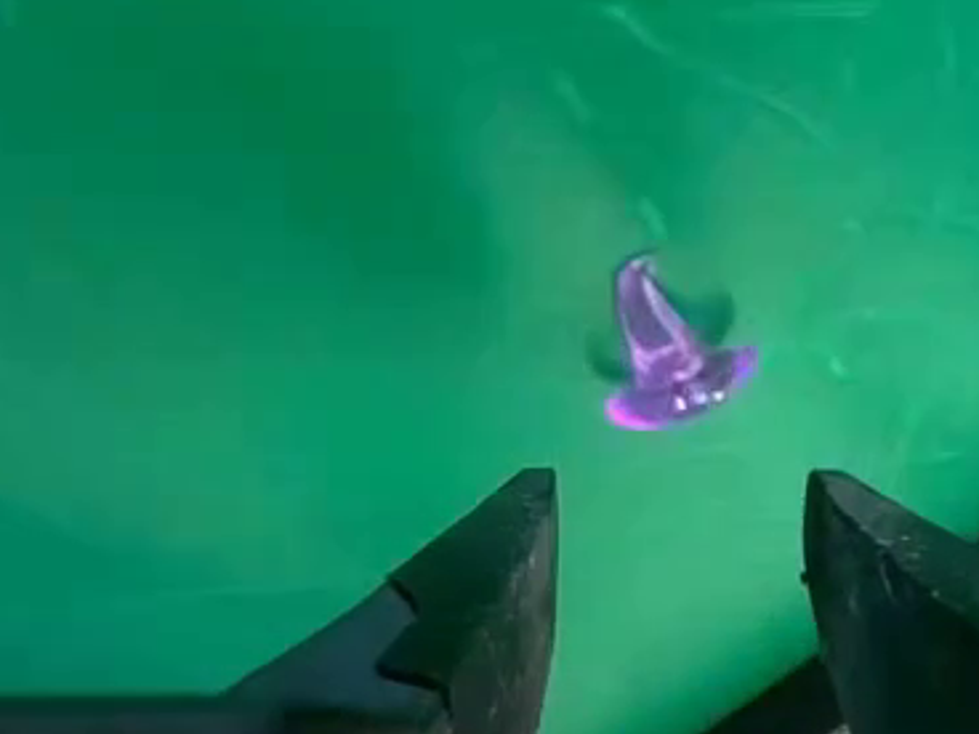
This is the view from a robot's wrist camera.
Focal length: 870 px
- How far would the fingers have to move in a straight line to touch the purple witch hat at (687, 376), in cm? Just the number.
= 3.7
